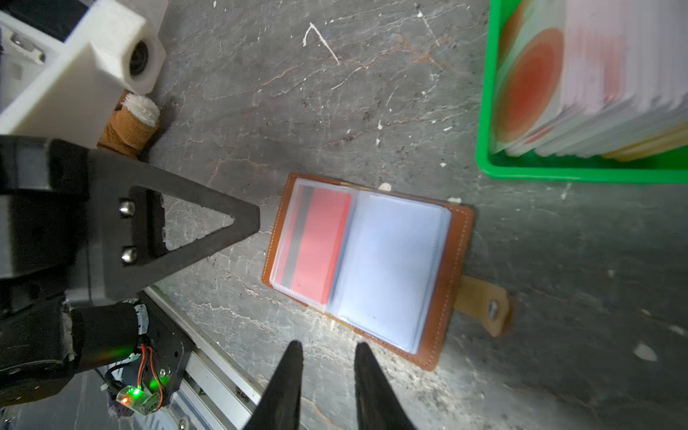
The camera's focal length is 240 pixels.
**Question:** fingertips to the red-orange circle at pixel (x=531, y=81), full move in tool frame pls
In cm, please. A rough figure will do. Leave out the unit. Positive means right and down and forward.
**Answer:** (11, -9, 8)

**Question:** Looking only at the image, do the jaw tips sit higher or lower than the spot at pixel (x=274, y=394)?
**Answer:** higher

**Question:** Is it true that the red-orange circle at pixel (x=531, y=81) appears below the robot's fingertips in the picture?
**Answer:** no

